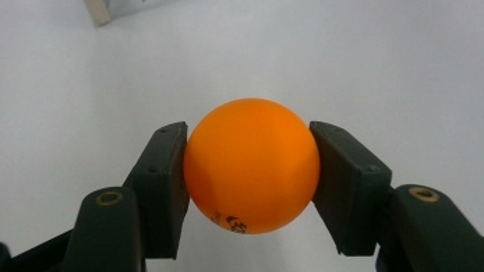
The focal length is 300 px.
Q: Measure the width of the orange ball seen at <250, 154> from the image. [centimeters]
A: 4.1 centimeters
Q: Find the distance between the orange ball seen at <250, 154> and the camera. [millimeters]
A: 88 millimeters
